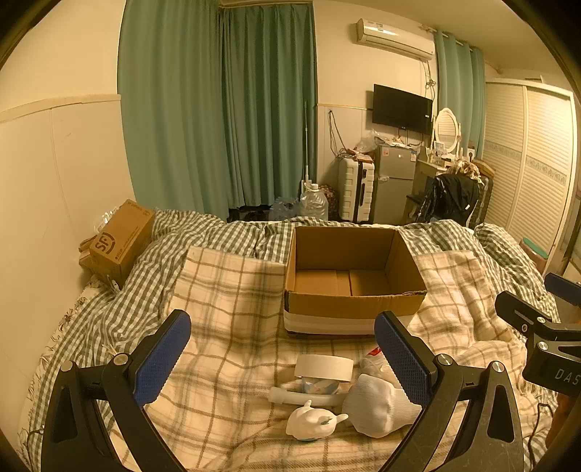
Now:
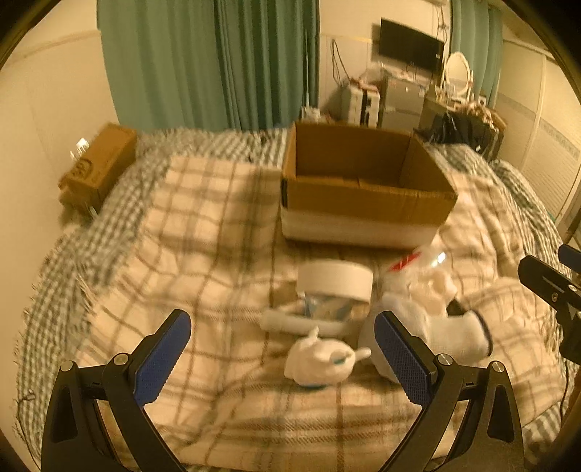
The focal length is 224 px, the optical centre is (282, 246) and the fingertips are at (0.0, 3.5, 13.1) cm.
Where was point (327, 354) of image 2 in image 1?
[316, 418]
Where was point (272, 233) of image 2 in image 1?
[276, 325]
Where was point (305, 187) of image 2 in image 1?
[303, 298]
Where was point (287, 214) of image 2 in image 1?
[288, 314]
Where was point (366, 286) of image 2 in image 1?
[348, 371]
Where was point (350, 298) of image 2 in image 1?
[336, 380]
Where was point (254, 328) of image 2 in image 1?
[263, 400]
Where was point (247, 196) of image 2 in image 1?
[254, 290]
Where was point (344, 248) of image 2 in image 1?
[334, 337]
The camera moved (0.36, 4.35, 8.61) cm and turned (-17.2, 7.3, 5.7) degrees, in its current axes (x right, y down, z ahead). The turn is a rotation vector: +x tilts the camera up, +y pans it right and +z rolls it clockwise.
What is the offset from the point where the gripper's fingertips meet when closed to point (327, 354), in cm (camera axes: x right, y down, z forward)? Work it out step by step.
In image 1: (316, 418)
Lens distortion: too large to triangulate
Estimated depth ≈ 14.8 cm
Right of the camera ≈ 3.3 cm
Down from the camera ≈ 7.9 cm
From the fingertips = (right, down, depth) − fingertips = (3.3, 7.9, 14.8) − (0.0, 3.5, 13.1) = (3.3, 4.4, 1.7) cm
If I closed now, would that point be between the fingertips? no
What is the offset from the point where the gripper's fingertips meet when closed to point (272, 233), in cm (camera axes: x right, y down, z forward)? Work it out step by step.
In image 1: (276, 325)
Lens distortion: too large to triangulate
Estimated depth ≈ 30.7 cm
Right of the camera = (x − centre x) × depth / focal length = (272 − 282) × 30.7 / 224 = -1.4 cm
Down from the camera = (y − centre y) × depth / focal length = (233 − 246) × 30.7 / 224 = -1.8 cm
From the fingertips = (right, down, depth) − fingertips = (-1.4, -1.8, 30.7) − (0.0, 3.5, 13.1) = (-1.4, -5.3, 17.6) cm
If I closed now, would that point be between the fingertips? no
